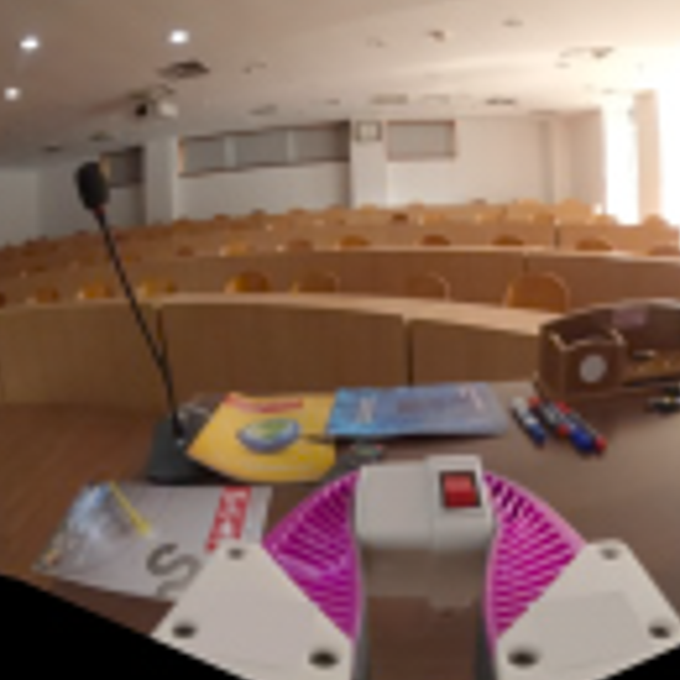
Give the depth of the surface at [583, 70] relative to the camera.
approximately 3.40 m
How far away does the surface at [462, 290] sit from the point where this was shot?
approximately 3.12 m
Can you tell how far the surface at [201, 384] is from the camera?
approximately 2.88 m
Less than 3.6 m between the lens and the surface at [243, 374]? True or false?
true
Please give distance of the surface at [462, 290] from the surface at [578, 520].
approximately 2.81 m
In this picture, how far from the camera is the surface at [578, 520]?
approximately 0.43 m
how far away is the surface at [285, 44] from the camera in this shot
approximately 2.80 m
